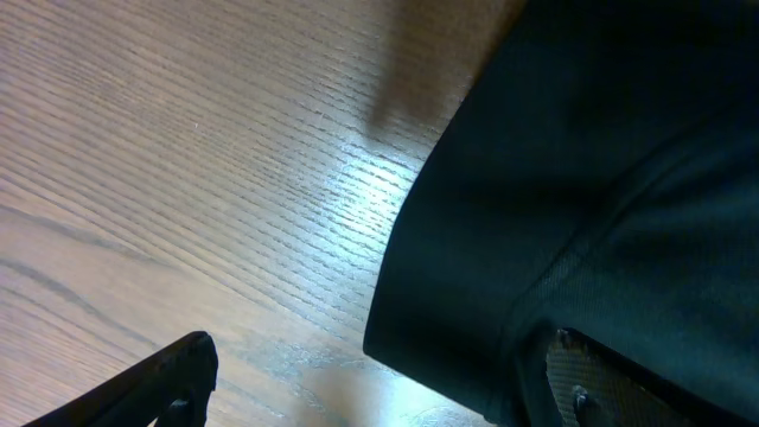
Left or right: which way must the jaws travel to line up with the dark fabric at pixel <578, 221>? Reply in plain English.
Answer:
For the dark fabric at pixel <578, 221>, it's right.
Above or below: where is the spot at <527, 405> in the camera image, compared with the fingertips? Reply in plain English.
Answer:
In the camera image, the spot at <527, 405> is below the fingertips.
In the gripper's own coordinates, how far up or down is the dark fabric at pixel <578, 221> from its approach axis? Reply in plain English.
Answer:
0.5 cm up in the tool frame.
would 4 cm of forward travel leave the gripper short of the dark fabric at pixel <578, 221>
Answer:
yes
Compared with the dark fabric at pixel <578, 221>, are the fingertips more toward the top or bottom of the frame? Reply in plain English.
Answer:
The fingertips are nearer the bottom of the frame than the dark fabric at pixel <578, 221>.
